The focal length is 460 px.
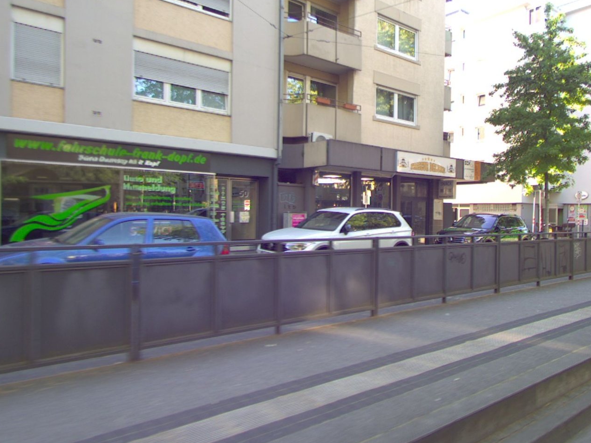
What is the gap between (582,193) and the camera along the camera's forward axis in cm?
3328

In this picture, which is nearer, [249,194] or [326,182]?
[249,194]

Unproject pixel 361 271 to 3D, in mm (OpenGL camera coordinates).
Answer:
(799, -580, -5512)

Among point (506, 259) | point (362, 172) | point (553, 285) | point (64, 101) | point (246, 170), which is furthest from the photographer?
point (362, 172)

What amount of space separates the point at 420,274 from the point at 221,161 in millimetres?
9418

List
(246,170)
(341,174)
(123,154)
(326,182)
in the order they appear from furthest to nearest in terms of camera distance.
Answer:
1. (326,182)
2. (341,174)
3. (246,170)
4. (123,154)

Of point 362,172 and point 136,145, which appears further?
point 362,172

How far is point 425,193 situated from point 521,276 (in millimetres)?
13307

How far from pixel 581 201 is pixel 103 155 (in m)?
34.2

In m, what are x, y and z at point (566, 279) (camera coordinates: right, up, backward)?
(5.24, -1.09, -8.56)

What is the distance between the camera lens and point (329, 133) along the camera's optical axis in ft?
51.8

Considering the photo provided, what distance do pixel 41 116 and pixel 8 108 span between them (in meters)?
0.66

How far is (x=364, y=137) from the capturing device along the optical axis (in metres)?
17.6

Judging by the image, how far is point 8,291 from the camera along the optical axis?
11.4ft

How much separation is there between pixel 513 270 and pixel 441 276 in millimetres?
2017

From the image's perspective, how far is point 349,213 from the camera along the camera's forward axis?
11.1 meters

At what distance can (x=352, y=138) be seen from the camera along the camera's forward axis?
55.3ft

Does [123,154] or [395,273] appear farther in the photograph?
[123,154]

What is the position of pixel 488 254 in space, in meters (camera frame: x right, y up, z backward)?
(3.05, -0.51, -7.10)

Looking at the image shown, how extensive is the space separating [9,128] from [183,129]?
418cm

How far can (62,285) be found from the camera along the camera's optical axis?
3.66 metres

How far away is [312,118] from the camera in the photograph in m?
15.8

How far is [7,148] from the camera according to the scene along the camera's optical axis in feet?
36.8
